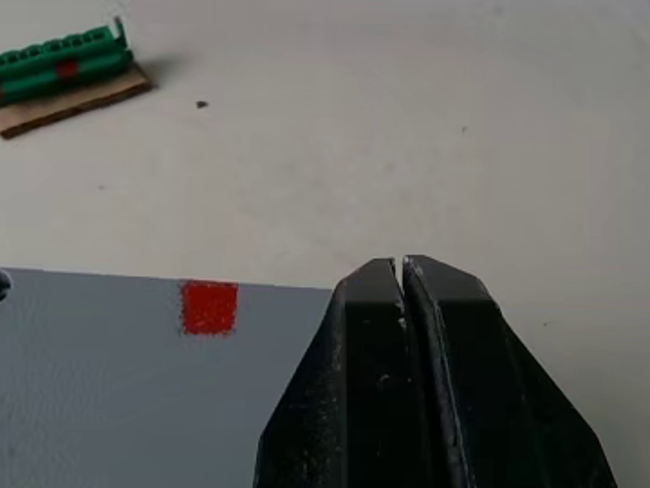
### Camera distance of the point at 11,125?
Looking through the camera, the point at 11,125 is about 22.1 centimeters away.

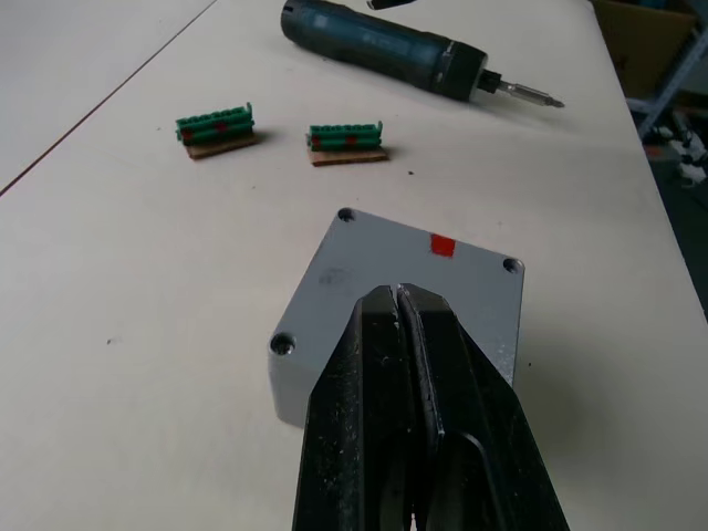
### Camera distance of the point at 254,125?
Looking through the camera, the point at 254,125 is about 29.6 centimeters away.

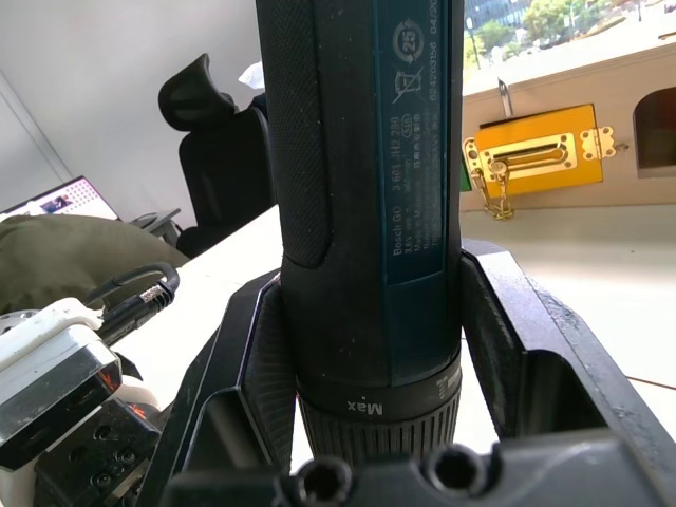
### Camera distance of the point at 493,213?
Looking through the camera, the point at 493,213 is about 40.1 centimeters away.

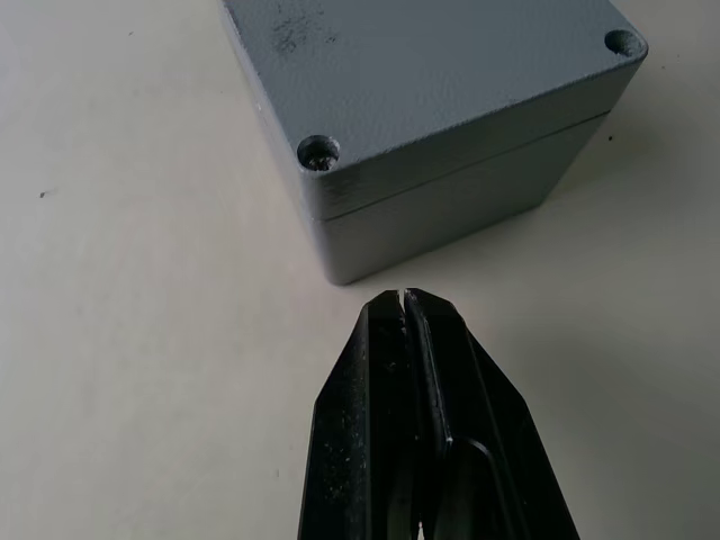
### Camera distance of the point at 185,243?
Looking through the camera, the point at 185,243 is about 13.9 centimeters away.

